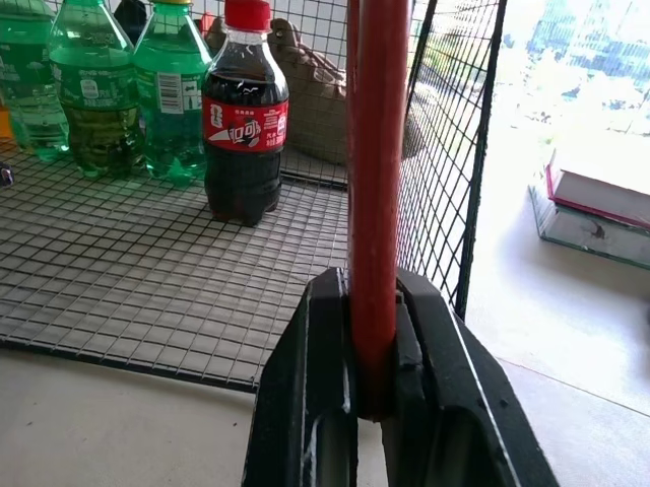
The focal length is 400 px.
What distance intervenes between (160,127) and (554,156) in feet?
1.239

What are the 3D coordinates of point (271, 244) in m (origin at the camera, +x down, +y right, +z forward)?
(0.001, -0.037, 0.301)

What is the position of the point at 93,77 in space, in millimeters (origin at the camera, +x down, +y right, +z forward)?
(-119, -164, 286)

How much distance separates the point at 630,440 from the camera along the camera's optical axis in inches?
7.97

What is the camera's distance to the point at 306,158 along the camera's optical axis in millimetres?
435

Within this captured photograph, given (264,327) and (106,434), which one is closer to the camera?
(106,434)

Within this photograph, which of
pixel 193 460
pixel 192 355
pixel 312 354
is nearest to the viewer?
pixel 312 354

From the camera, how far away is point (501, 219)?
1.337 feet

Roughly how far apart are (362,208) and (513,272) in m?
0.304

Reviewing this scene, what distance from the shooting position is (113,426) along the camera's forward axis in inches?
6.68

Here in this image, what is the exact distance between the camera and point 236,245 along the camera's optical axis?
292 mm

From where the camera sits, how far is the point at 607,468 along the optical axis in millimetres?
188

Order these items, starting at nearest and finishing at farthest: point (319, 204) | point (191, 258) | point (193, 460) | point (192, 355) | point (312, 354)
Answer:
point (312, 354) → point (193, 460) → point (192, 355) → point (191, 258) → point (319, 204)

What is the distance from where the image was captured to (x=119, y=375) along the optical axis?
189 mm

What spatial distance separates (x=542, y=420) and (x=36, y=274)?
0.967ft

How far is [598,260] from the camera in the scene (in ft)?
1.176

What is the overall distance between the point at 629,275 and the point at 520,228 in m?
0.096

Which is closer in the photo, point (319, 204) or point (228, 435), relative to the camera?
point (228, 435)

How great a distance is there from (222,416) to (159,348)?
5.1cm

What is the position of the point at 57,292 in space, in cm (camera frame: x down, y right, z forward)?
(2.9, -15.0, 22.5)

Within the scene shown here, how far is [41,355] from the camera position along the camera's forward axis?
0.192 meters

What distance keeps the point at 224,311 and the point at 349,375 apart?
18.5cm

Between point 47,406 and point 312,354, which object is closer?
point 312,354
